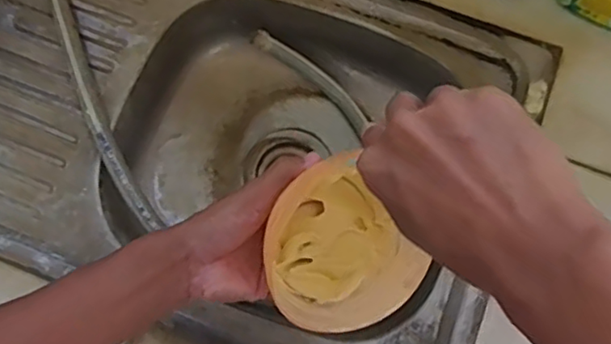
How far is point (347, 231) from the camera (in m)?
0.401
